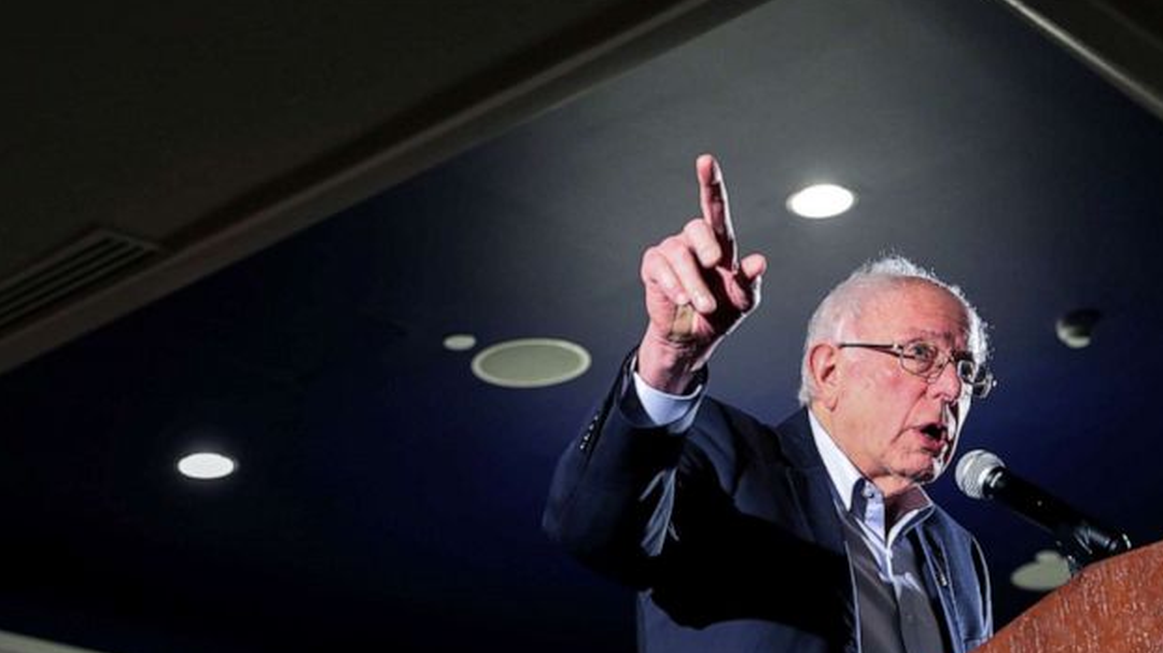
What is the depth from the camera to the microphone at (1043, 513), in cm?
151.6
